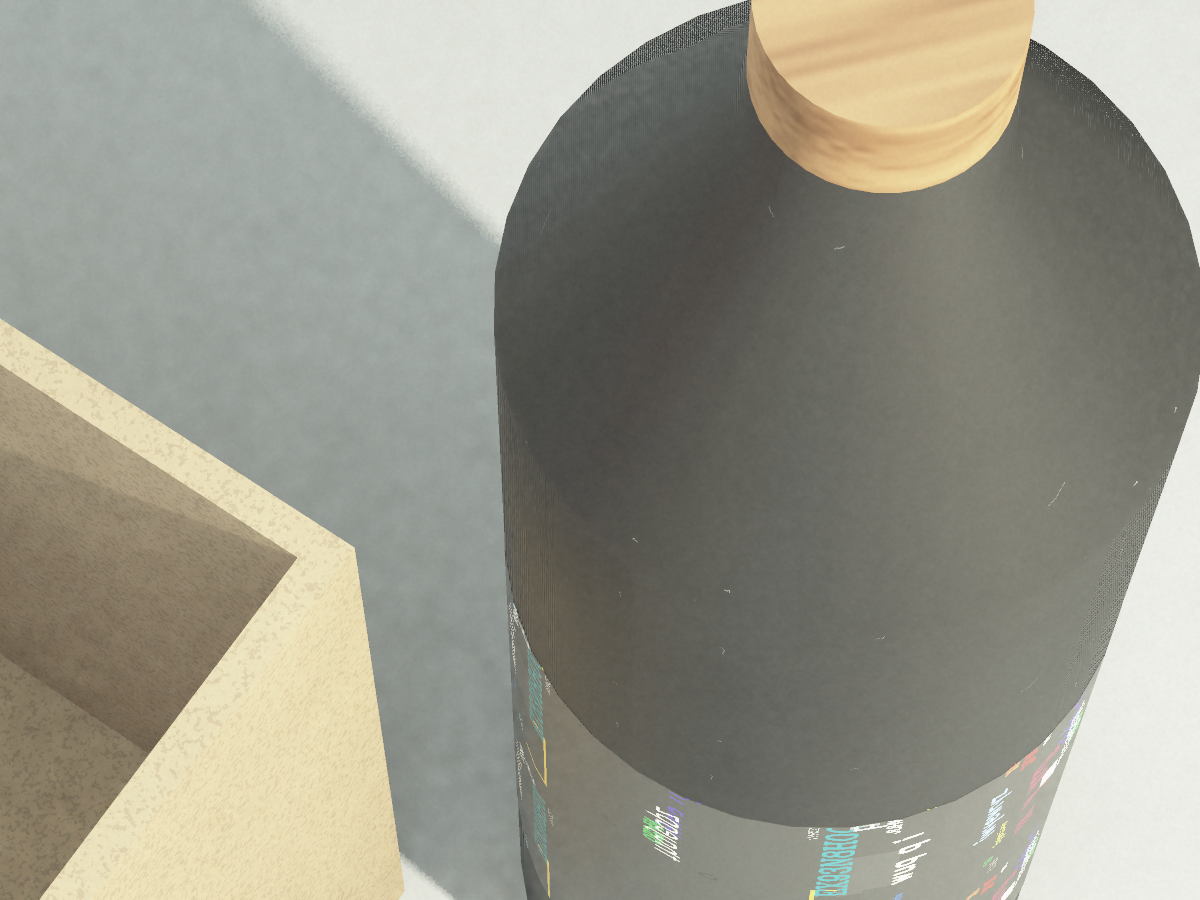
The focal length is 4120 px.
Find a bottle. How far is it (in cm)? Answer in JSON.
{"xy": [826, 449], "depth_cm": 47.4}
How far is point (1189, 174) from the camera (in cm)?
77.3
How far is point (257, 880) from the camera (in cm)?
62.0
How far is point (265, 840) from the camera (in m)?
0.611
